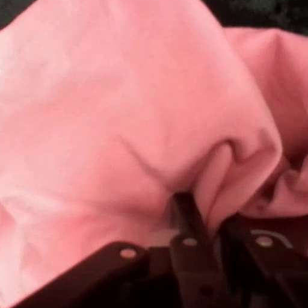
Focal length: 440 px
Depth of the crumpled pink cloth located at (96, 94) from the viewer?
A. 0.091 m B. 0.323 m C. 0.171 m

C

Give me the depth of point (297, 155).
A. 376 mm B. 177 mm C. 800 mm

B

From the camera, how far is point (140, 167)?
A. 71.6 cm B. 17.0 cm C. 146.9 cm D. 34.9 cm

B

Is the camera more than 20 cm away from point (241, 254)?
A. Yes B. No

B

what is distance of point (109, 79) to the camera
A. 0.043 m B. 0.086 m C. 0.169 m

C

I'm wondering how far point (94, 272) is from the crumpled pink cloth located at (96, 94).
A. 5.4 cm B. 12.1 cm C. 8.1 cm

C

